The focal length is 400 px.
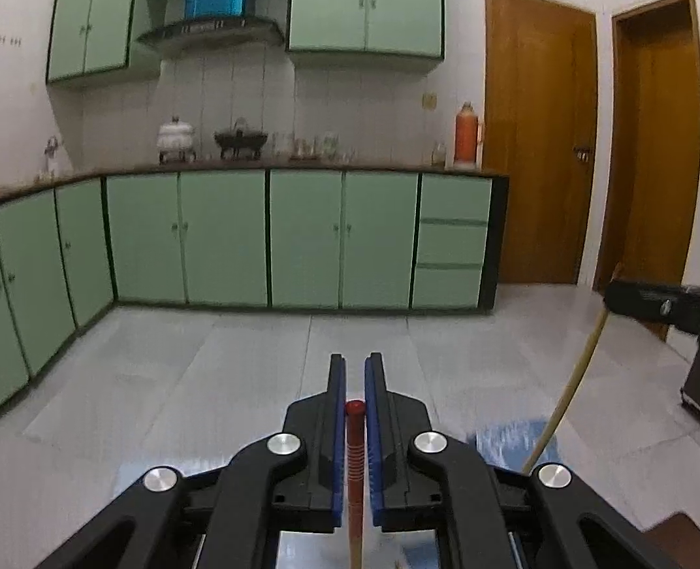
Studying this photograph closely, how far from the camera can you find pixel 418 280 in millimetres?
2027

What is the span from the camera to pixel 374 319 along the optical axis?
206.5 cm

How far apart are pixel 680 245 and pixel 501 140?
4.331ft

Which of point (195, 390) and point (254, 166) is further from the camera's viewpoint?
point (254, 166)

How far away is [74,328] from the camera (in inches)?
62.17

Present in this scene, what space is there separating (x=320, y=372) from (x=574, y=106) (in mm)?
2330

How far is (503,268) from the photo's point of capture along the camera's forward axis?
258.9 centimetres

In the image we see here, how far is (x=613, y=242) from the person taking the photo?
2357mm

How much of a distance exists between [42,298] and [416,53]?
2059 millimetres

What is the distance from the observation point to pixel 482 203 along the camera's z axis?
1.886 meters

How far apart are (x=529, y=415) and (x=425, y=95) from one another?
1.852 metres

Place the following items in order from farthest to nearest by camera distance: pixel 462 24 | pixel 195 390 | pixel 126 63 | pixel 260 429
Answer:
pixel 462 24 → pixel 126 63 → pixel 195 390 → pixel 260 429

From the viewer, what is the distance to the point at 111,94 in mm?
2090

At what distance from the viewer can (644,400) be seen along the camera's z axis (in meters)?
1.299

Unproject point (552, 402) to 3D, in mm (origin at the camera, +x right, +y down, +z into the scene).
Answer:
(781, 469, 1368)

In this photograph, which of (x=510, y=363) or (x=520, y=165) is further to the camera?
(x=520, y=165)

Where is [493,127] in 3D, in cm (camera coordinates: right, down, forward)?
(90.5, -97.3, 225.5)
